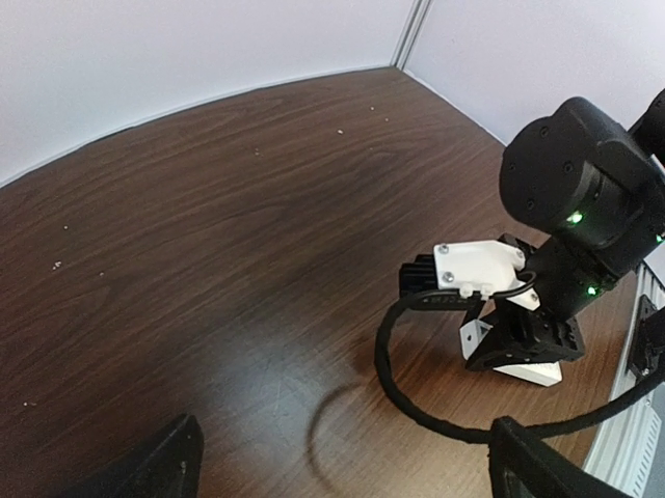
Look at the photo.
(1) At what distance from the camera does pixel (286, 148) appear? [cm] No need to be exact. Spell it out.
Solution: Forty-five centimetres.
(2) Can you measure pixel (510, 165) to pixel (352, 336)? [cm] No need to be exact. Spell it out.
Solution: Twenty-one centimetres.
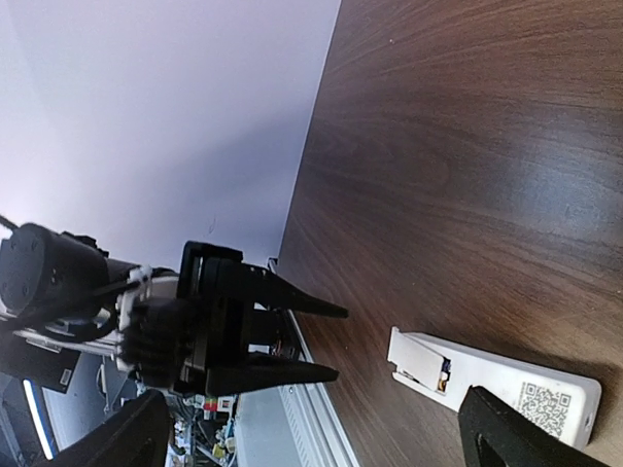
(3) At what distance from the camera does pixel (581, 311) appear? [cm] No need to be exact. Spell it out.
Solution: Thirteen centimetres.
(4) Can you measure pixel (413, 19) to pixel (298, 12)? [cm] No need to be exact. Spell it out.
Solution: Thirty-nine centimetres.
